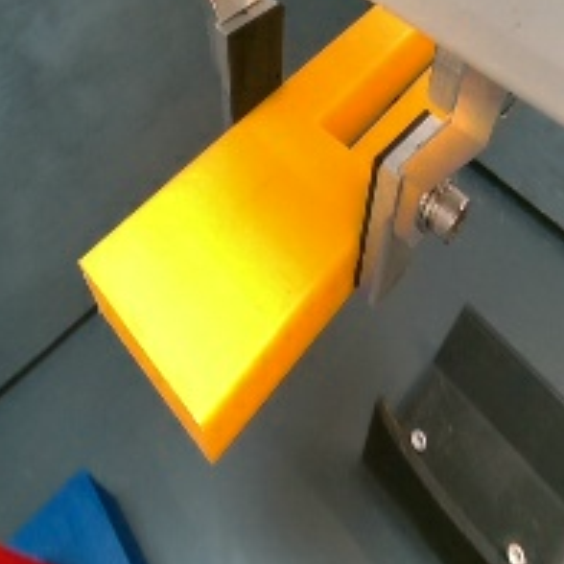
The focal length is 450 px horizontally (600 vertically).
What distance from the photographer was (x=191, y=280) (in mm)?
123

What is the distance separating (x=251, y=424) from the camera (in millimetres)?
326

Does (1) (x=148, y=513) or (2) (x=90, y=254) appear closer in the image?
(2) (x=90, y=254)

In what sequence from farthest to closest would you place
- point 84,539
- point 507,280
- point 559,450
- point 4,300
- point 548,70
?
point 507,280, point 4,300, point 559,450, point 84,539, point 548,70

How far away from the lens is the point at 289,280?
0.123 m

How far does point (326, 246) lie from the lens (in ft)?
0.422

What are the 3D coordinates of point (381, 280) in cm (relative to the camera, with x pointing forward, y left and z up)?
(13.0, -2.9, 0.0)

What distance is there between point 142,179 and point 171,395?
0.941 feet

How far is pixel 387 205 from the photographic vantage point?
0.113 m

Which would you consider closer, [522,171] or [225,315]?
[225,315]

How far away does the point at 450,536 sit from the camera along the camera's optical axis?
0.250 meters

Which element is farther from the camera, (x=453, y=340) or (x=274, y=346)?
(x=453, y=340)

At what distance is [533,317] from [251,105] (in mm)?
291

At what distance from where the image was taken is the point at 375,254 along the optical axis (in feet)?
0.411

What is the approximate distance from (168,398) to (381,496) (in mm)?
221

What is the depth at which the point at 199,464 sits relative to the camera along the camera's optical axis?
315 millimetres

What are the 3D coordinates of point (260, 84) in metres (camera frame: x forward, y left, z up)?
(0.158, 0.007, 0.051)

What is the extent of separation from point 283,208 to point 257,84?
0.139ft

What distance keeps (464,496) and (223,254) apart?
0.240m

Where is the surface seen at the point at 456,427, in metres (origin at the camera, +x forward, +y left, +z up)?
(0.311, -0.121, -0.076)

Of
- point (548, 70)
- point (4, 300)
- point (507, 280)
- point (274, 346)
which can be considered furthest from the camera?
point (507, 280)

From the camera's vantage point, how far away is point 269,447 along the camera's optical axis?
0.318m

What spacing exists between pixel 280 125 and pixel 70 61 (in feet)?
0.872
